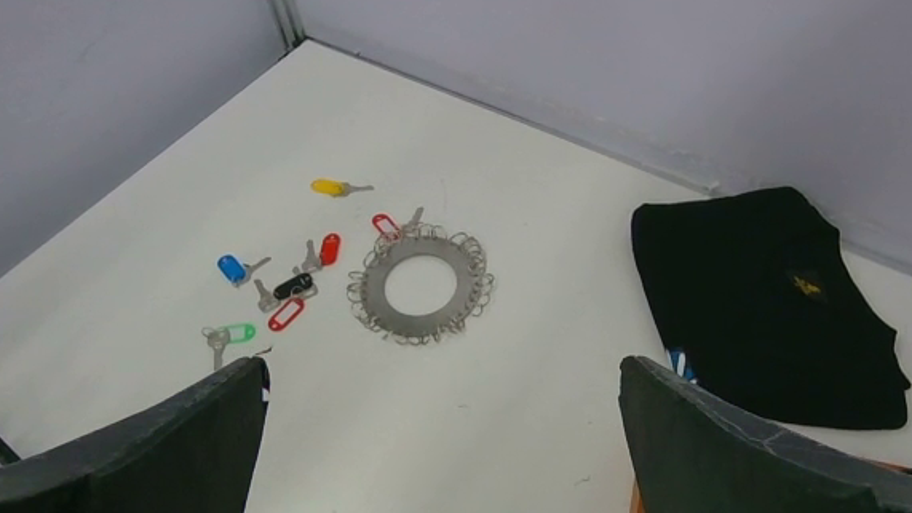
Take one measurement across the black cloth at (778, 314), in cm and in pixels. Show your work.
Physical span: about 21.0 cm
Edge pixels: (659, 330), (865, 304)
Apparent span = sqrt((865 - 659)^2 + (330 - 304)^2) = 208 px
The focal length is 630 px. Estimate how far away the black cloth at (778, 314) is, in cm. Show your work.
Distance = focal length * physical span / apparent span = 630 * 21.0 / 208 = 63.6 cm
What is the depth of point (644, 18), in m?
0.670
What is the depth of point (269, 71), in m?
0.987
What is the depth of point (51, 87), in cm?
79.4
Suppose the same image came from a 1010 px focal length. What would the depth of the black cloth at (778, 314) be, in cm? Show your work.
Distance = focal length * physical span / apparent span = 1010 * 21.0 / 208 = 102.0 cm
